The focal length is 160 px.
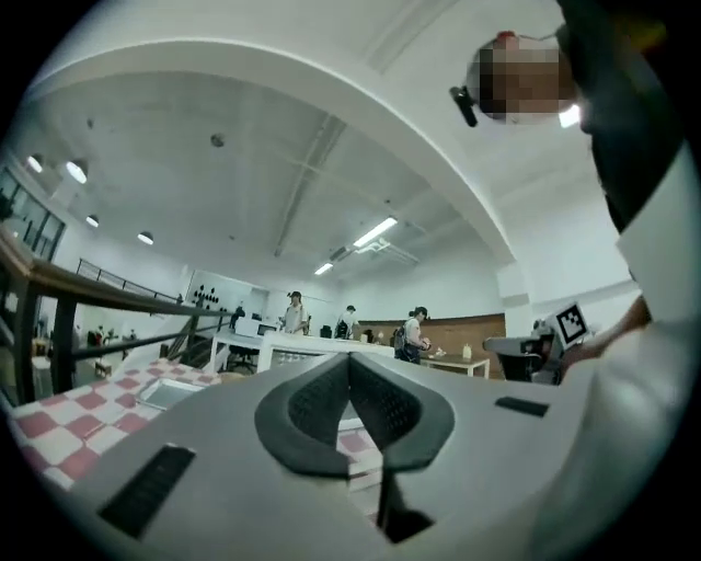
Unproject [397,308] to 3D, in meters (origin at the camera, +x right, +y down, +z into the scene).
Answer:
(1.254, 0.847, 4.112)

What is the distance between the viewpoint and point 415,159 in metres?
0.928

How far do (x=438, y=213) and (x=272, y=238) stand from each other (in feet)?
15.255

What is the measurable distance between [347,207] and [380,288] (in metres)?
2.555

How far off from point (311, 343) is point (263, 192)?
3.756 metres

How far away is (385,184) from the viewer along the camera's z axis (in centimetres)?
258.8

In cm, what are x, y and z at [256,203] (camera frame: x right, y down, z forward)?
(-216.1, -171.4, 343.0)

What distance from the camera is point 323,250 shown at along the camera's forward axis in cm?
519.1

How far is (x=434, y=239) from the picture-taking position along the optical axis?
3.602 m

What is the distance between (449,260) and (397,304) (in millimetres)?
1689

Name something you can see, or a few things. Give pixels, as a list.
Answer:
- tray (164, 391)

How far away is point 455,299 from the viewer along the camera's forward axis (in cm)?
292.0

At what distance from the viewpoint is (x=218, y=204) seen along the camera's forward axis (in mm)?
3442

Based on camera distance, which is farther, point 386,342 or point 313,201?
point 386,342

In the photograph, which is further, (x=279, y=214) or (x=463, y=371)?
(x=279, y=214)

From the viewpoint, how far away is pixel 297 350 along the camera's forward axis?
0.422m

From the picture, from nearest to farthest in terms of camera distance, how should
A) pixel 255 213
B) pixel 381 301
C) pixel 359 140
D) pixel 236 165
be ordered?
pixel 359 140
pixel 236 165
pixel 255 213
pixel 381 301

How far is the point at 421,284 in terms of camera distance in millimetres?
3697
